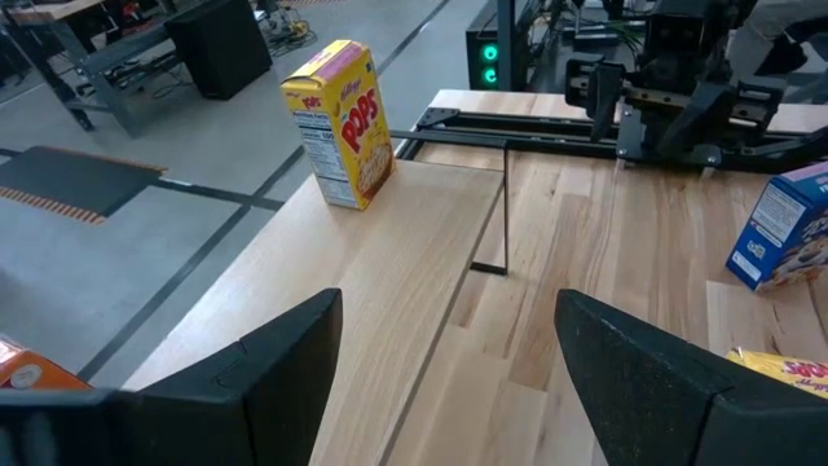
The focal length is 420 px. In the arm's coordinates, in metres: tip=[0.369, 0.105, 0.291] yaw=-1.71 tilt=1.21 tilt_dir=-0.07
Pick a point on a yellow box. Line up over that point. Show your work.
Yellow box: at (331, 88)
Where the gripper would land: below the picture
Error right in the picture ~ -0.081 m
Error up in the picture ~ 0.238 m
Picture right, in the arm's axes = (cos(yaw), sin(yaw)) = (cos(-1.71), sin(-1.71)) = (-0.139, -0.990)
Picture up, in the arm's axes = (-sin(yaw), cos(yaw)) = (0.990, -0.139)
Move = error right * picture right + error up * picture up = -0.081 * (-0.139, -0.990) + 0.238 * (0.990, -0.139) = (0.247, 0.047) m
New position = tip + move = (0.369, 0.105) + (0.247, 0.047) = (0.616, 0.152) m
Distance to move = sqrt(0.247**2 + 0.047**2) = 0.251 m
Lined up before the move (within 0.02 m)? 0.251 >= 0.02, so no
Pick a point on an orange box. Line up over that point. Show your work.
Orange box: at (30, 370)
Where the gripper would land: below the picture
Error right in the picture ~ -0.179 m
Error up in the picture ~ 0.021 m
Picture right, in the arm's axes = (cos(yaw), sin(yaw)) = (cos(-1.71), sin(-1.71)) = (-0.139, -0.990)
Picture up, in the arm's axes = (-sin(yaw), cos(yaw)) = (0.990, -0.139)
Move = error right * picture right + error up * picture up = -0.179 * (-0.139, -0.990) + 0.021 * (0.990, -0.139) = (0.046, 0.174) m
New position = tip + move = (0.369, 0.105) + (0.046, 0.174) = (0.415, 0.279) m
Distance to move = sqrt(0.046**2 + 0.174**2) = 0.180 m
Lined up before the move (within 0.02 m)? 0.180 >= 0.02, so no
